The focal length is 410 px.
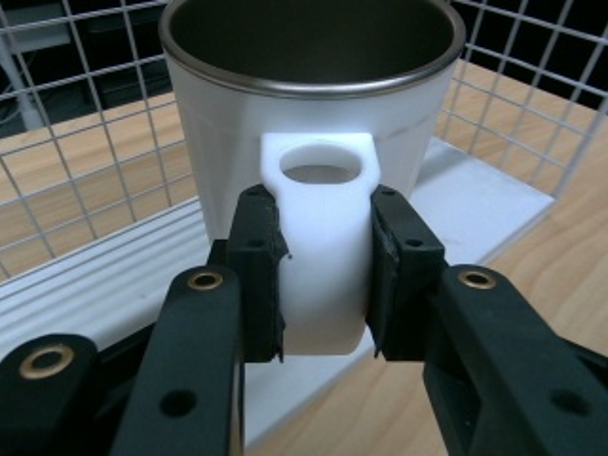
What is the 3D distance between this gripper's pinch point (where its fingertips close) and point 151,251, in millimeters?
157

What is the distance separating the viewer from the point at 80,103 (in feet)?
5.502

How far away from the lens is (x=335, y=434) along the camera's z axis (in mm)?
182

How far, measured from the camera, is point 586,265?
0.876 feet

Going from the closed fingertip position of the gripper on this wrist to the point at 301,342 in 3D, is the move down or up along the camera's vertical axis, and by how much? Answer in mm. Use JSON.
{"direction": "down", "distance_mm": 32}

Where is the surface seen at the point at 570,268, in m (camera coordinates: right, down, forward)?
(0.168, 0.026, 0.264)

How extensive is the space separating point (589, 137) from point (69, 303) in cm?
31.5

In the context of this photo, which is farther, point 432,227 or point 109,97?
point 109,97

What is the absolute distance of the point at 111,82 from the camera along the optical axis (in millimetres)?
1791

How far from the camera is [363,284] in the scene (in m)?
0.091

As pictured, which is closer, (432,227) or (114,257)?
(114,257)

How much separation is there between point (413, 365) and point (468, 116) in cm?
28.3

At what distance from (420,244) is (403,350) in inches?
0.98

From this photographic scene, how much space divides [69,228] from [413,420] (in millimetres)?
233

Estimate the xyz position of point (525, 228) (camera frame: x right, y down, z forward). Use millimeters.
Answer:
(149, 1, 282)

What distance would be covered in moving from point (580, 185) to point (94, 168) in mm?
384

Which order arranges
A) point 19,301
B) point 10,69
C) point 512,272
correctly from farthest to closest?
point 10,69, point 512,272, point 19,301

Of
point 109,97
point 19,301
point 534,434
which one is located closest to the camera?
point 534,434

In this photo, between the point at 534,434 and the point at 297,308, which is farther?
the point at 297,308

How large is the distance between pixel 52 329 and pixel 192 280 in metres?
0.168

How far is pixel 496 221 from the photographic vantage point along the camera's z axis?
26.7cm

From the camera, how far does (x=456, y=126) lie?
383mm

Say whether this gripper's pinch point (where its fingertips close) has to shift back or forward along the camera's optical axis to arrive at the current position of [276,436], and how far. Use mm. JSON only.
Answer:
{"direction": "forward", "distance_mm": 72}

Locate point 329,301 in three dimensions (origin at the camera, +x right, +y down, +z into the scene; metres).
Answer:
(0.005, 0.016, 0.090)

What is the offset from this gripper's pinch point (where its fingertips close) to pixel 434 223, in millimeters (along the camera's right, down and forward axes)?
(81, 2, 156)

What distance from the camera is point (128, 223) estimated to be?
269 millimetres

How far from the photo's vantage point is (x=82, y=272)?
8.80 inches
